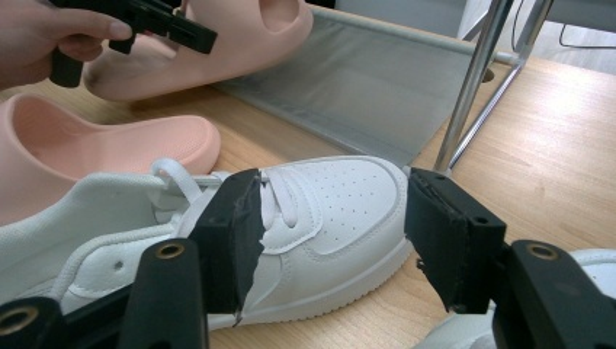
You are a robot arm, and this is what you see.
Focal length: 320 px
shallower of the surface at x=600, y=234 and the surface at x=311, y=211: The surface at x=311, y=211
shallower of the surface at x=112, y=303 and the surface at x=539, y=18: The surface at x=112, y=303
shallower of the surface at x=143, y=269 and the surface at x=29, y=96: The surface at x=143, y=269
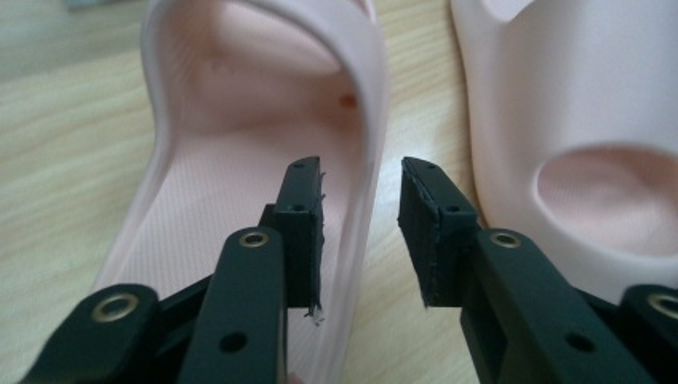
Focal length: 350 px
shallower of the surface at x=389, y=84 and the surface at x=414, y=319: The surface at x=414, y=319
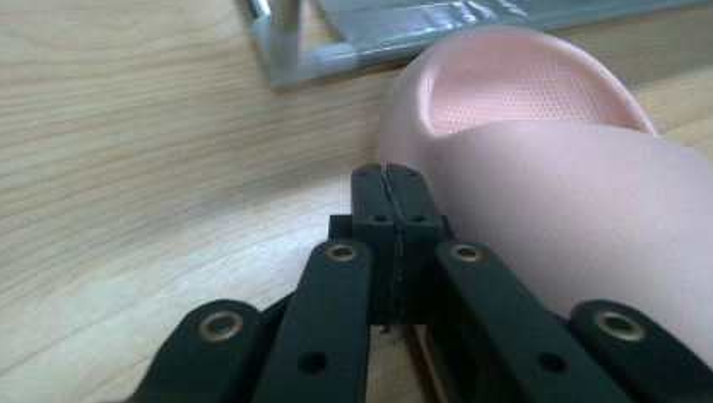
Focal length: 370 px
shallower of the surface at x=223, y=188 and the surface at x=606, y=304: The surface at x=606, y=304
